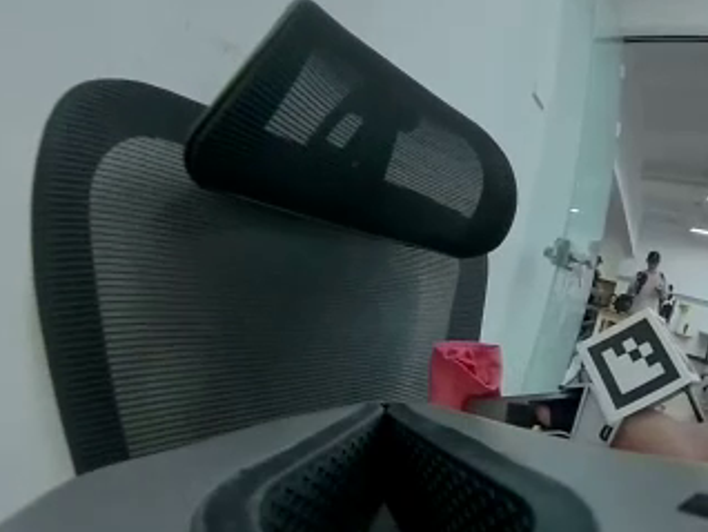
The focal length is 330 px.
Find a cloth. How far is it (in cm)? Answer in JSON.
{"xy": [466, 370], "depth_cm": 29.2}
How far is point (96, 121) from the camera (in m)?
0.183
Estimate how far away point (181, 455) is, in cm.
6.9
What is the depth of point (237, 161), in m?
0.206
